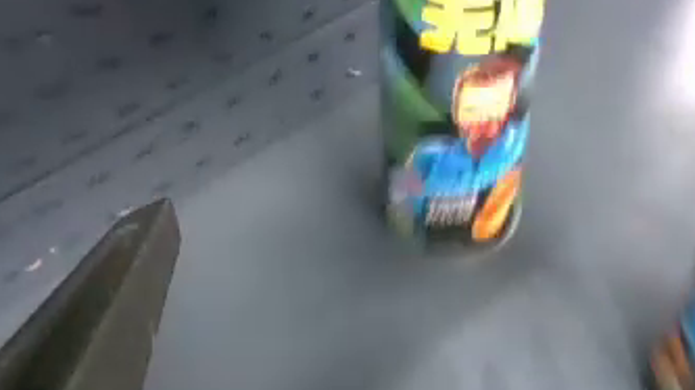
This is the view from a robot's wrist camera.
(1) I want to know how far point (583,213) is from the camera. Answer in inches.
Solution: 12.5
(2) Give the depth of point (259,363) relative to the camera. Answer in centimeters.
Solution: 28.3
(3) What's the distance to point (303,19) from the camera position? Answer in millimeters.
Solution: 360
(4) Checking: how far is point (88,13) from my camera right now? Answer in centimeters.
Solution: 29.3
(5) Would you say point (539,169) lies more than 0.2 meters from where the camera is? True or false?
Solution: true
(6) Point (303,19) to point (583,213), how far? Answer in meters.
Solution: 0.172
